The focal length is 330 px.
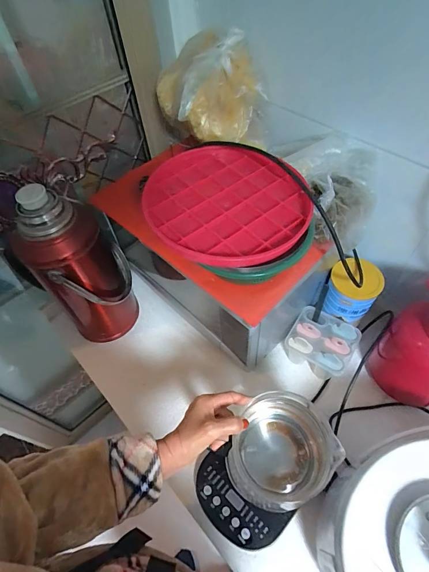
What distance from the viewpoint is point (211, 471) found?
1.955 ft

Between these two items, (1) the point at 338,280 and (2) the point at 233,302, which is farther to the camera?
(1) the point at 338,280

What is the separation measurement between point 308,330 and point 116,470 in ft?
1.45

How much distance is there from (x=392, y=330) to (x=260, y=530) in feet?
1.40

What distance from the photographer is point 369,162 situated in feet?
1.84

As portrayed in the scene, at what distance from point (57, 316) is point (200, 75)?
62.2 centimetres

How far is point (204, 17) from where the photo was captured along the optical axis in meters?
0.88

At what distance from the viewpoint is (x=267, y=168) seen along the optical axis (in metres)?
0.56

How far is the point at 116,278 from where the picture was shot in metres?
0.75

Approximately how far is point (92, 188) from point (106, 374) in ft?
1.43

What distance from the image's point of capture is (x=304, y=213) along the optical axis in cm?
49.2

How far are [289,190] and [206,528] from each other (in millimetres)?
594

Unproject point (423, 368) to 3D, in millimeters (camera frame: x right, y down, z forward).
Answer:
(375, 148, 587)

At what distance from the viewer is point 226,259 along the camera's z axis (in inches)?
16.85

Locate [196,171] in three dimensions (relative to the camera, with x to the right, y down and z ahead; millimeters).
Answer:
(-29, -192, 548)

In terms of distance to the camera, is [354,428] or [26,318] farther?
[26,318]

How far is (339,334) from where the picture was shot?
0.67 metres

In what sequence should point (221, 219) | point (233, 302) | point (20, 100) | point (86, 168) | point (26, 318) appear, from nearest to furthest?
1. point (221, 219)
2. point (233, 302)
3. point (20, 100)
4. point (86, 168)
5. point (26, 318)

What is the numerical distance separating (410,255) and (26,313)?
1554 mm

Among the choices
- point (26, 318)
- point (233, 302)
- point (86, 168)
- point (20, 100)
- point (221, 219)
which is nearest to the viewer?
point (221, 219)

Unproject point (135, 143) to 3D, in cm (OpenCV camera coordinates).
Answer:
(-21.2, -38.2, 87.4)

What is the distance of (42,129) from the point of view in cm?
69.2

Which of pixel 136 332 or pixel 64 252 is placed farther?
pixel 136 332
